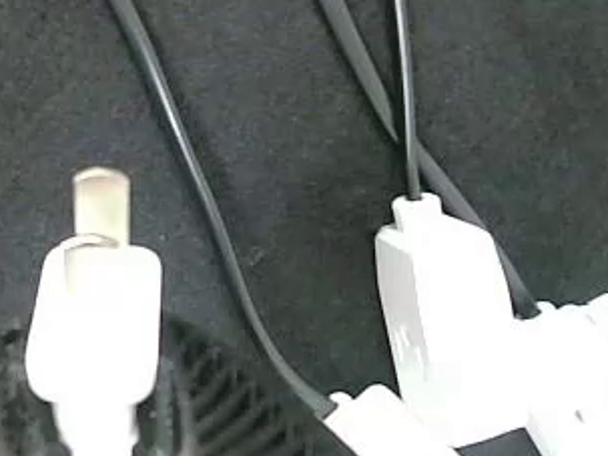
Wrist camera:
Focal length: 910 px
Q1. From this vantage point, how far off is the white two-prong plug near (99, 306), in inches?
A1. 4.7 inches

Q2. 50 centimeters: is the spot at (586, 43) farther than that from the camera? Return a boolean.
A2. False

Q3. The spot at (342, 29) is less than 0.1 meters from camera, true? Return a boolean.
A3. False

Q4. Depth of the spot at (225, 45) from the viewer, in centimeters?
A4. 19.6 centimeters

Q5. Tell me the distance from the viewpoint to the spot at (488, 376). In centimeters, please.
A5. 20.9 centimeters

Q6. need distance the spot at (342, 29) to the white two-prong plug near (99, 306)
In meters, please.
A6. 0.105 meters

